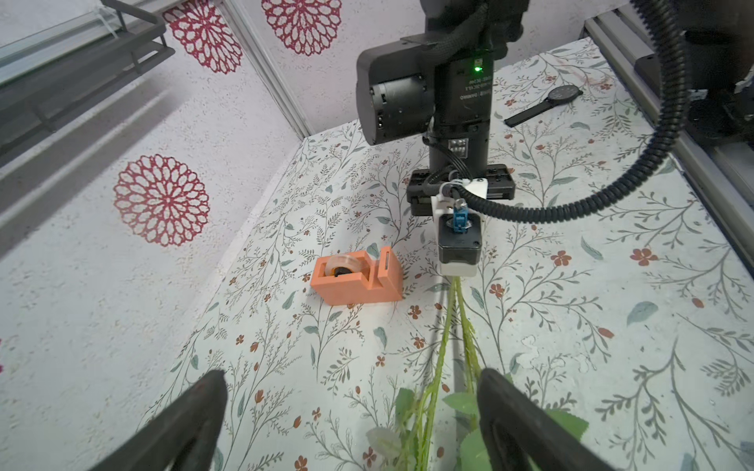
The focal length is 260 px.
<question>remaining gripper advance to the orange tape dispenser at pixel x=357, y=277? Give it in centimetres. Round it.</question>
<answer>21</answer>
